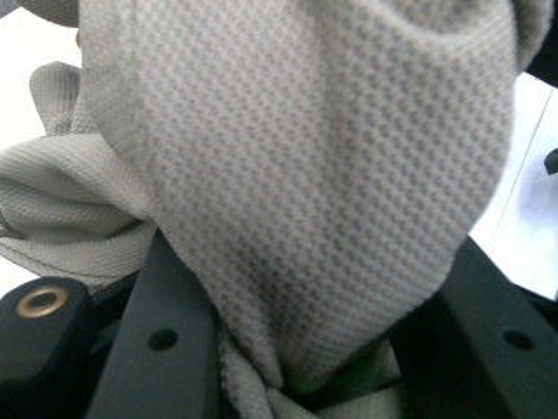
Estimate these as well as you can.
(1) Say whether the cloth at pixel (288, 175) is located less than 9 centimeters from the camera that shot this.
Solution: yes
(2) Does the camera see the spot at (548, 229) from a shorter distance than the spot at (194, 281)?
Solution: no
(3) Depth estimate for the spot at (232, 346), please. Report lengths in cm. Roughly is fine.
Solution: 7 centimeters
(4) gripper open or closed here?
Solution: It looks at least partly open, with fabric filling the gap between the fingers.
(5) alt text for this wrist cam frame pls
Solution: Close-up of textured gray-beige fabric bunched between black gripper fingers.
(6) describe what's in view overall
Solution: A grayish-beige textured fabric fills most of the frame, bunched and narrowing toward the bottom between two dark gripper fingers. Another fold of similar fabric hangs at the left. The background is bright white, with a bit of green showing near the bottom.
